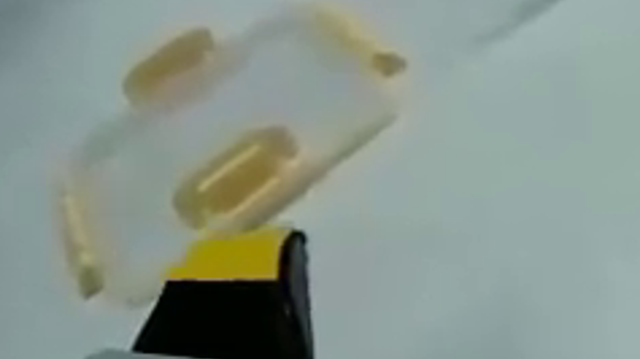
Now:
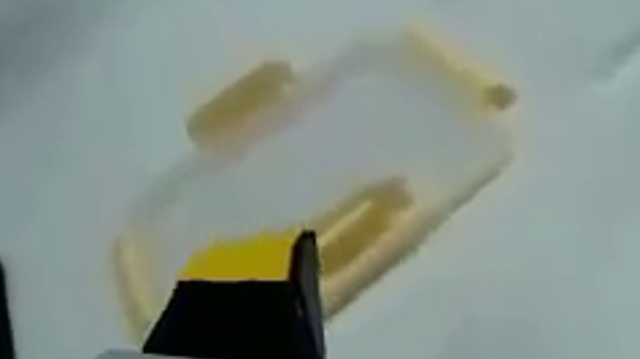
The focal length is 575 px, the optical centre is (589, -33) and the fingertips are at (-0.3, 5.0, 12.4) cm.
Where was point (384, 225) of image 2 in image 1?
[271, 171]
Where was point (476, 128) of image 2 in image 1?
[366, 91]
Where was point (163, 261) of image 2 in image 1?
[101, 206]
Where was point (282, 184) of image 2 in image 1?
[198, 137]
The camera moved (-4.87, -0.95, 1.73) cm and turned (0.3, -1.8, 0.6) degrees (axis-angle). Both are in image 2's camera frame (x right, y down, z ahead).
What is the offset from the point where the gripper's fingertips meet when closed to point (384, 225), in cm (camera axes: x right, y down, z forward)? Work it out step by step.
Same point in image 1: (271, 171)
Lens distortion: too large to triangulate
Depth by eye ≈ 18.3 cm
Right of the camera ≈ -7.4 cm
Down from the camera ≈ 9.3 cm
From the fingertips = (right, down, depth) - fingertips = (-7.4, 9.3, 18.3) - (-0.3, 5.0, 12.4) = (-7.1, 4.3, 5.9) cm
Between the fingers? no
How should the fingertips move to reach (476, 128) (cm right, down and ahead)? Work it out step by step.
Same point in image 1: (366, 91)
Lens distortion: too large to triangulate
Depth by eye ≈ 24.6 cm
Right of the camera ≈ -5.0 cm
Down from the camera ≈ 7.2 cm
From the fingertips = (right, down, depth) - fingertips = (-5.0, 7.2, 24.6) - (-0.3, 5.0, 12.4) = (-4.7, 2.2, 12.2) cm
Between the fingers? no
